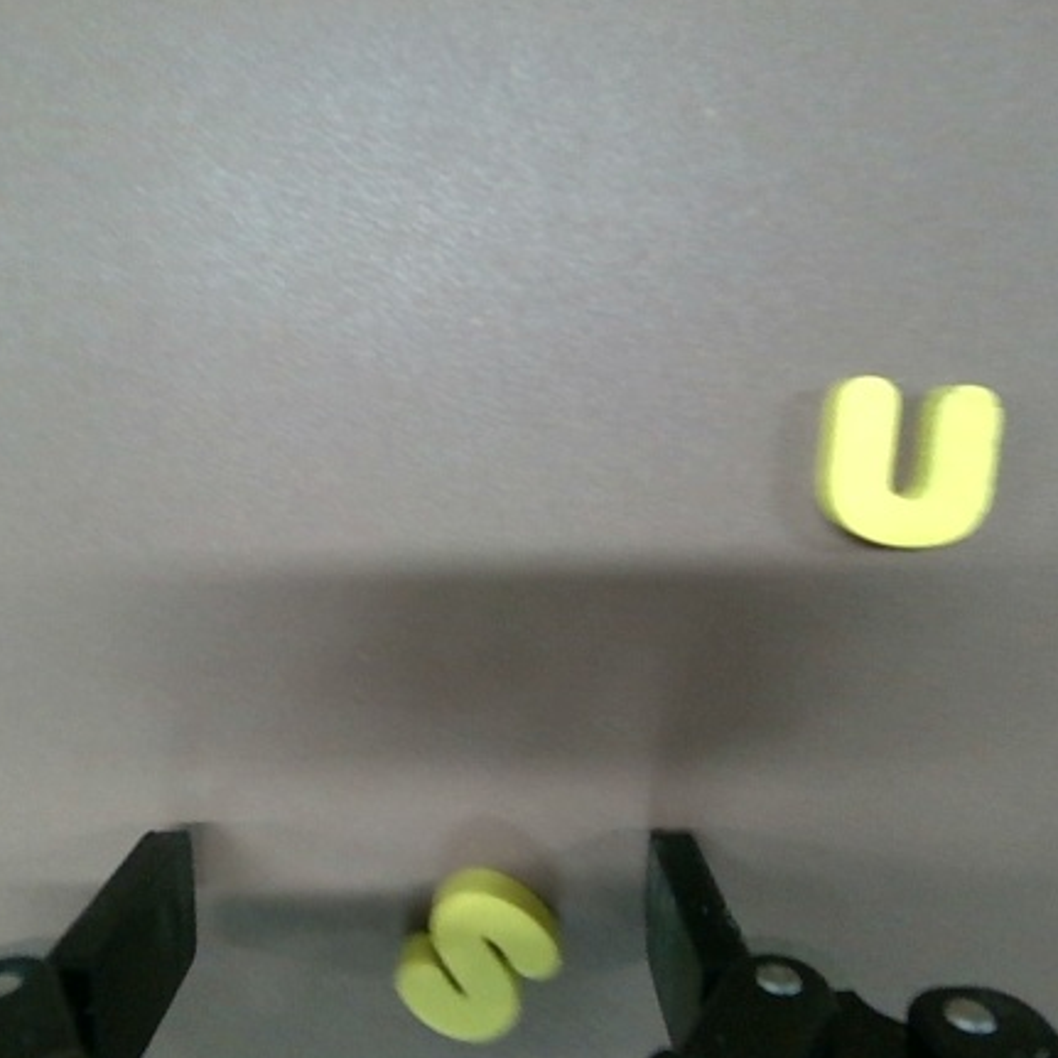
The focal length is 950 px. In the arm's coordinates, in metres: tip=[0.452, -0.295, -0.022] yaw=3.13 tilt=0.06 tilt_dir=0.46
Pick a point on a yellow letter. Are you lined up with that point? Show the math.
Yellow letter: pixel (489, 936)
Spot straight below the gripper: (419, 866)
Gap right in the picture ≈ 0.013 m
Gap up in the picture ≈ -0.002 m
Picture right, in the arm's axes = (cos(yaw), sin(yaw)) = (cos(3.13), sin(3.13)) = (-1.000, 0.012)
Picture up, in the arm's axes = (-sin(yaw), cos(yaw)) = (-0.012, -1.000)
Move = gap right · picture right + gap up · picture up = 0.013 · (-1.000, 0.012) + (-0.002) · (-0.012, -1.000) = (-0.013, 0.002) m
New position = tip + move = (0.452, -0.295) + (-0.013, 0.002) = (0.439, -0.293) m
Length of the move = √((-0.013)² + 0.002²) = 0.013 m
Lined up (within 0.02 m)? 0.013 < 0.02, so yes
